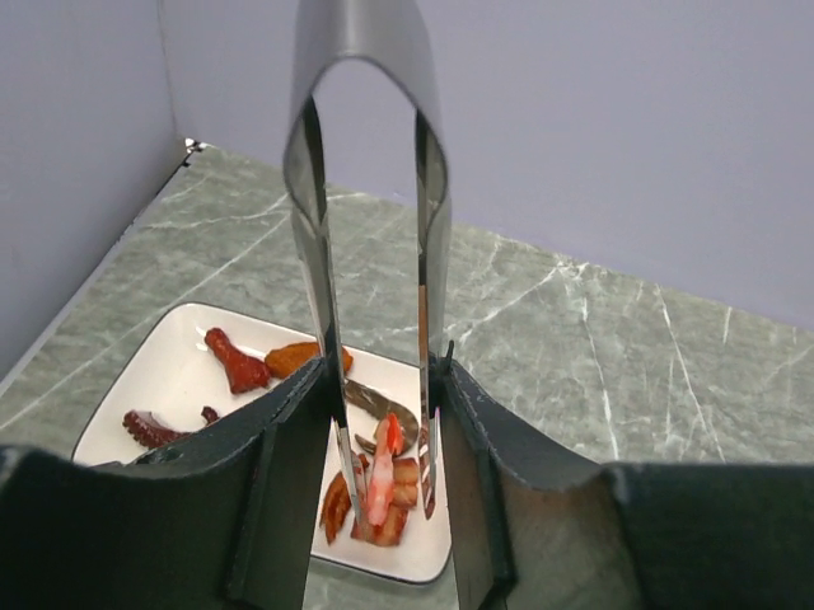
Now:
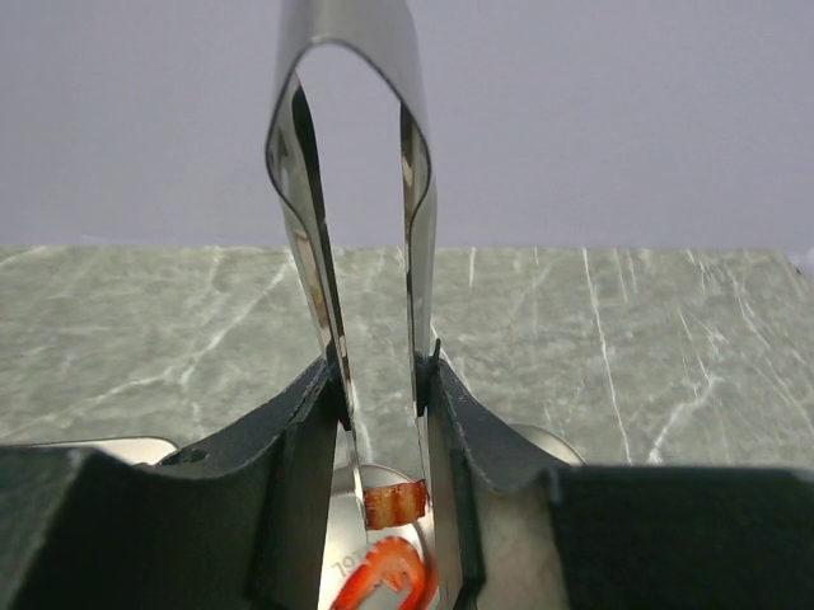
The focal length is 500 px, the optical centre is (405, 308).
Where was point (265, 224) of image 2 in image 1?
[548, 227]
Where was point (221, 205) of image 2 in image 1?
[522, 199]
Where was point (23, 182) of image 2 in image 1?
[379, 137]
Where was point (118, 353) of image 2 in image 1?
[413, 299]
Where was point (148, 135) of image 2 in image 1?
[498, 123]
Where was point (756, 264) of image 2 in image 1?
out of view
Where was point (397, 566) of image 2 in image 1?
hidden
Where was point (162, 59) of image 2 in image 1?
[549, 62]
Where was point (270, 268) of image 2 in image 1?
[541, 267]
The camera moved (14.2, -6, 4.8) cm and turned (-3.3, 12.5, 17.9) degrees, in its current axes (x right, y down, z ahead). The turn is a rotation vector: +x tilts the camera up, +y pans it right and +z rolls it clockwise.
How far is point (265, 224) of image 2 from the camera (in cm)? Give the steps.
In image 1: (548, 227)
Lens distortion: small
Corrected for the turn = (548, 227) rotated by (3.3, -12.5, -17.9) degrees = (403, 178)
Shift in x = 403 - 265 = 138 px
Pixels from centre = 403 - 405 = -2 px
Depth = (focal length · move right - pixels from centre · move ahead) / shift = (500 · 14.2 - (-2) · 4.8) / 138 = (7100 - (-9.6)) / 138 = 7109.6 / 138 = 51.5 cm
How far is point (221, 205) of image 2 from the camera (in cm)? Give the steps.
In image 1: (522, 199)
Lens distortion: small
Corrected for the turn = (522, 199) rotated by (3.3, -12.5, -17.9) degrees = (370, 157)
Shift in x = 370 - 221 = 149 px
Pixels from centre = 370 - 405 = -35 px
Depth = (focal length · move right - pixels from centre · move ahead) / shift = (500 · 14.2 - (-35) · 4.8) / 149 = (7100 - (-168)) / 149 = 7268 / 149 = 48.8 cm
